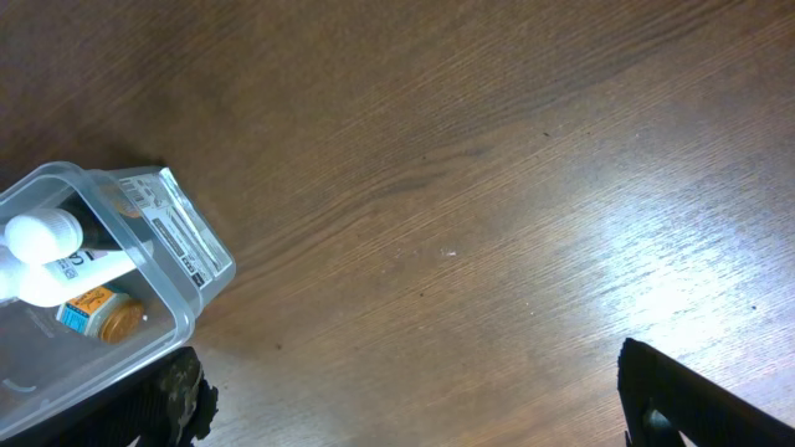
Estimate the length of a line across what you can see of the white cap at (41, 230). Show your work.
True size ≈ 3.0 cm
Edge pixels: (35, 209), (51, 261)
Size in pixels = √((51 − 35)² + (261 − 209)²) = 54 px
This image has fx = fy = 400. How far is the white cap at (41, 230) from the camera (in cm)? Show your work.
Distance from the camera = focal length × true size ÷ size in pixels = 400 × 3.0 ÷ 54 = 22.2 cm
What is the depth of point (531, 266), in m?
0.328
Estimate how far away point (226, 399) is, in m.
0.386
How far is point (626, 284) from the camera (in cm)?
32.6
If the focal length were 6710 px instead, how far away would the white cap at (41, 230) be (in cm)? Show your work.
Distance from the camera = focal length × true size ÷ size in pixels = 6710 × 3.0 ÷ 54 = 372.8 cm
